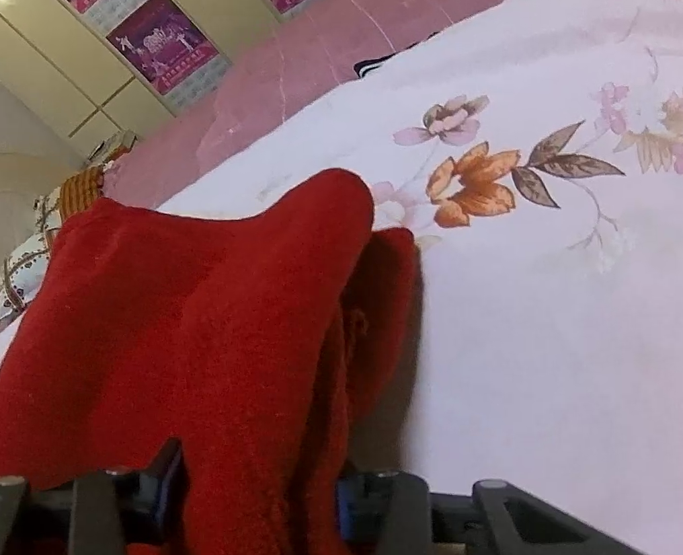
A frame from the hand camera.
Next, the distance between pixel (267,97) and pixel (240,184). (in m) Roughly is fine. 0.95m
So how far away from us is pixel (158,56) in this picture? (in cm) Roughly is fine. 222cm
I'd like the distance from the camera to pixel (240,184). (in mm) 375mm
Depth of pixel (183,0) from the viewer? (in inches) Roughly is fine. 82in
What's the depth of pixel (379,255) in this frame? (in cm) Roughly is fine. 20cm
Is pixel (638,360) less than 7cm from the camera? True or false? False
